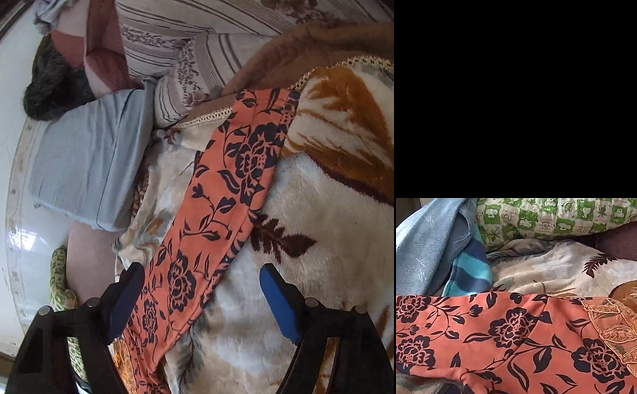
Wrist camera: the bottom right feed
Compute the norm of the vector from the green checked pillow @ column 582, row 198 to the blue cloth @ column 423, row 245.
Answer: 330 millimeters.
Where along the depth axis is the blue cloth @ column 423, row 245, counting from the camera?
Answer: 384 millimeters.
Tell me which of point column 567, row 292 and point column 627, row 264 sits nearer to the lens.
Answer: Point column 567, row 292.
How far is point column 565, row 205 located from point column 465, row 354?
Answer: 336 millimeters.
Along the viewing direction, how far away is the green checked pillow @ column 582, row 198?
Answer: 377 millimeters.
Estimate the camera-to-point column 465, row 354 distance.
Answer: 243 millimeters.
